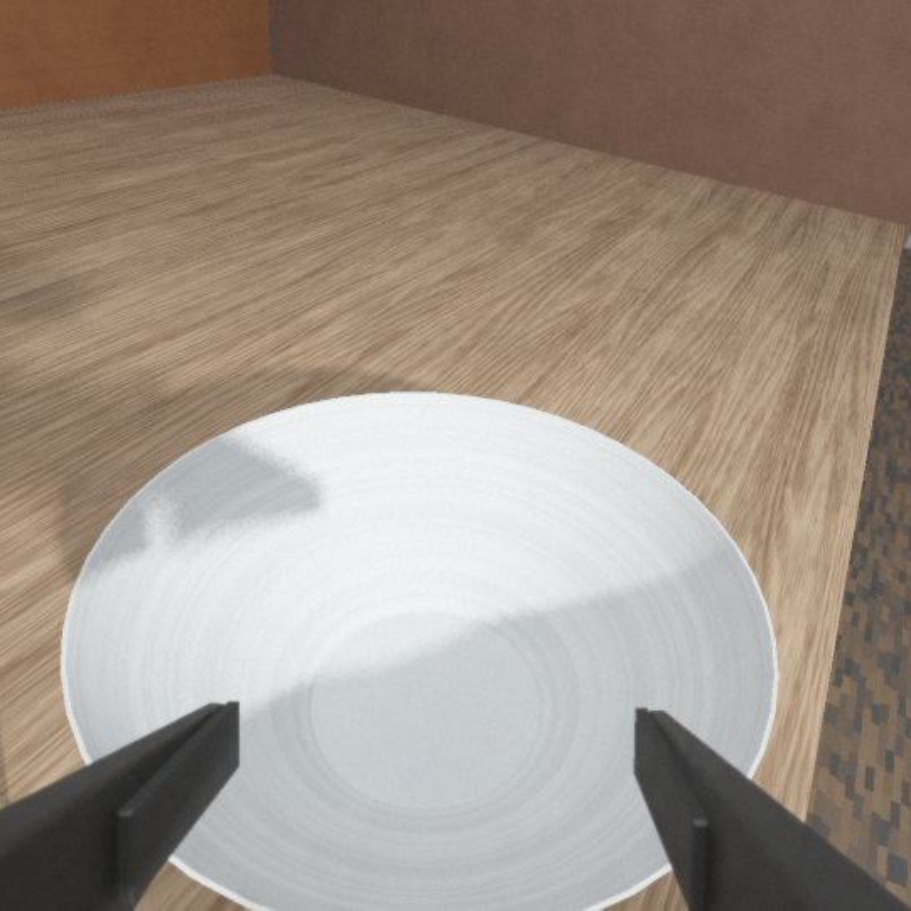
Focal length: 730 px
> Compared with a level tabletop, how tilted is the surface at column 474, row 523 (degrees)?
43
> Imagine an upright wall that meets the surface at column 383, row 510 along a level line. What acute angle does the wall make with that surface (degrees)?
45
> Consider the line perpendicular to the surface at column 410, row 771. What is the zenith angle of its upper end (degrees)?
0
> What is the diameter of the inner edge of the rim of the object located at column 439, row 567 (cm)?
24
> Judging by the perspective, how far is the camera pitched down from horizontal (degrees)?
36
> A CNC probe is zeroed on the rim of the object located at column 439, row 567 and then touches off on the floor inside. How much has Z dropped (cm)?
8
